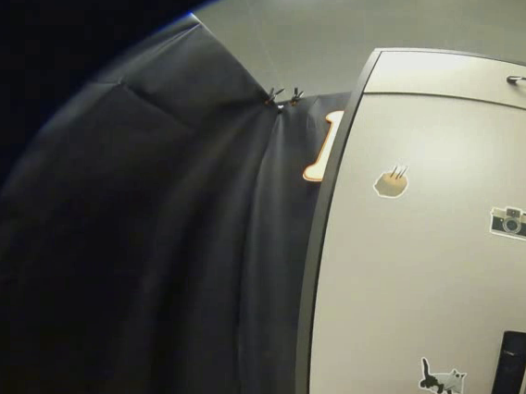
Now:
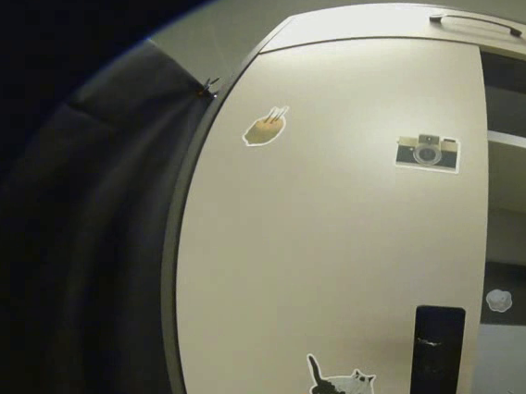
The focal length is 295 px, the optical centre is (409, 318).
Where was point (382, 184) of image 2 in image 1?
[480, 244]
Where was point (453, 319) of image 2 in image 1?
[525, 339]
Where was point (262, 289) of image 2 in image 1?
[394, 310]
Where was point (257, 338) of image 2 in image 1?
[385, 343]
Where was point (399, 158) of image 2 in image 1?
[493, 227]
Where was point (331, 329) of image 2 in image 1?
[441, 341]
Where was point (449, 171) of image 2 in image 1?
[525, 239]
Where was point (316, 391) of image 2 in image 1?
[423, 383]
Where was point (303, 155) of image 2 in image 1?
[426, 215]
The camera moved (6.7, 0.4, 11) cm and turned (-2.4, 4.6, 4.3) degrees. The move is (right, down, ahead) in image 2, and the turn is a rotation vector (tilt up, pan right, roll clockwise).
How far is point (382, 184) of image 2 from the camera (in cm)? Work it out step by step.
In image 1: (480, 244)
Lens distortion: too large to triangulate
Depth ≈ 19.3 cm
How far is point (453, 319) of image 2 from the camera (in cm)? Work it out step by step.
In image 1: (525, 339)
Lens distortion: too large to triangulate
Depth ≈ 17.3 cm
